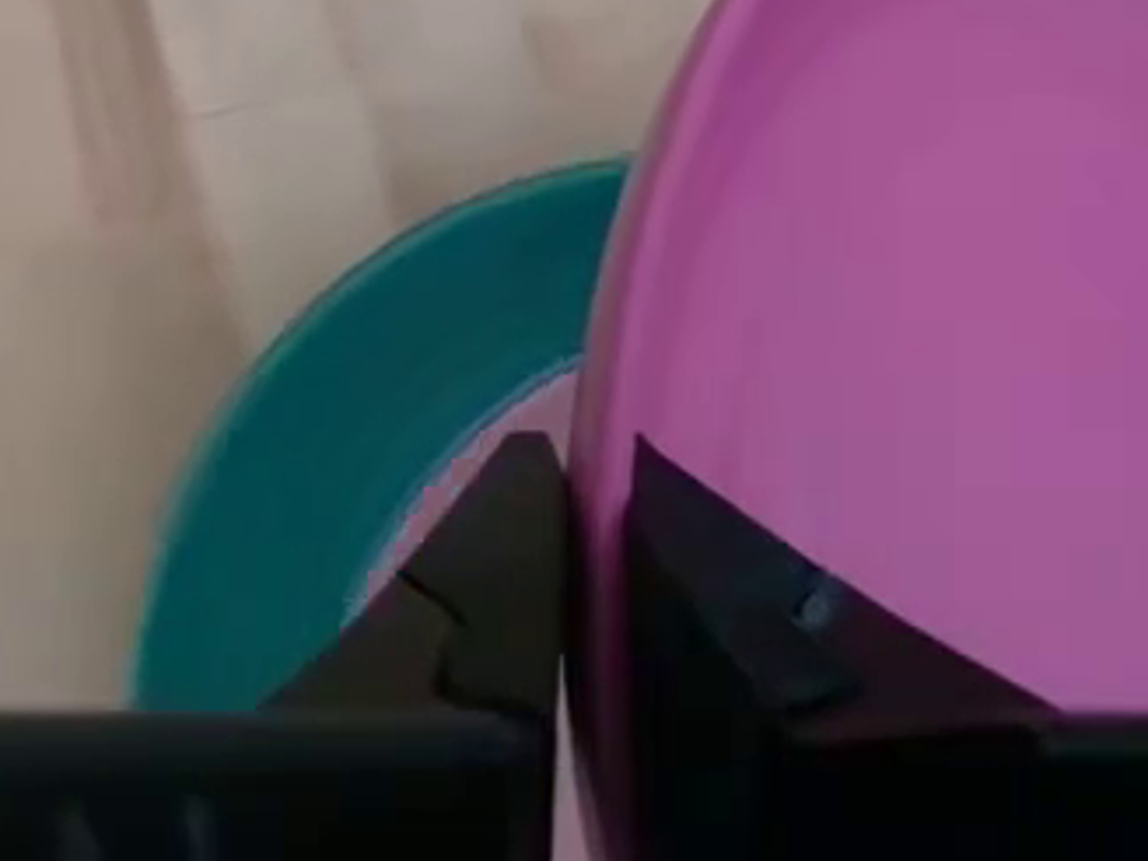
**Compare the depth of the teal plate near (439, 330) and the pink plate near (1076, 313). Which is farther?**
teal plate

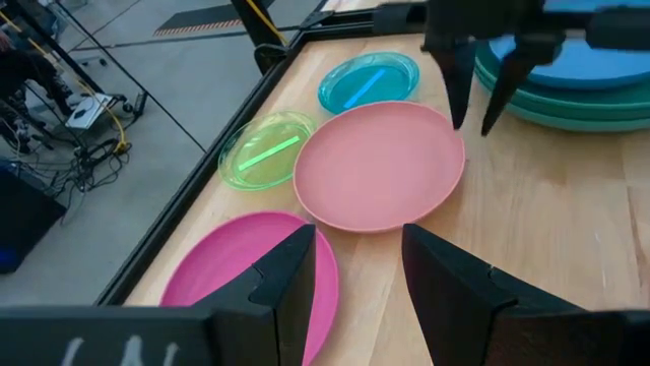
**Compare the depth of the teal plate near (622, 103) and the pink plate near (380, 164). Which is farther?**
pink plate

